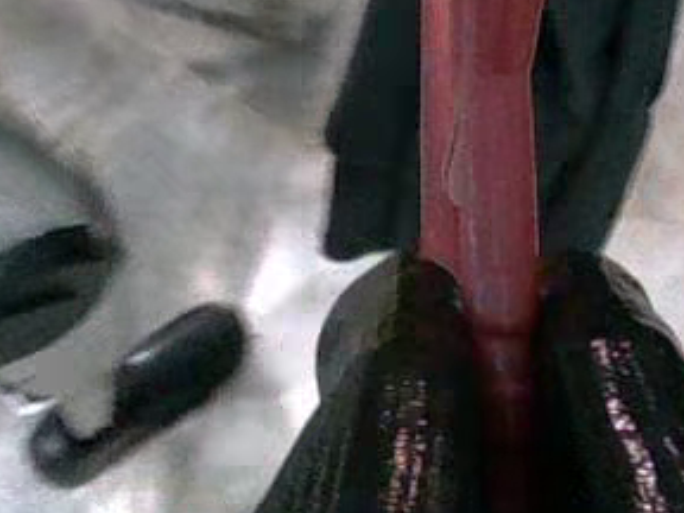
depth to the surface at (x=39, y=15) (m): 0.901
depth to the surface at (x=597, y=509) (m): 0.063
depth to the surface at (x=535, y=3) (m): 0.079
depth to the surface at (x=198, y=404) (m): 0.757
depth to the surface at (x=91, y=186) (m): 0.446
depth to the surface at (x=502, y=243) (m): 0.081
